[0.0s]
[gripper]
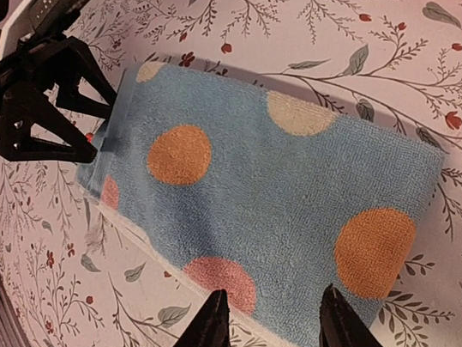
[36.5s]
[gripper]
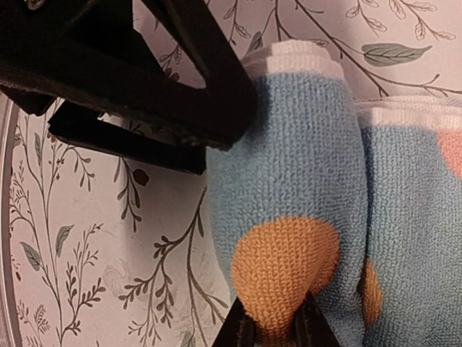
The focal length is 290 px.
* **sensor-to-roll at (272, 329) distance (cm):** 7.0
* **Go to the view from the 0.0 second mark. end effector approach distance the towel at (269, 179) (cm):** 7.8
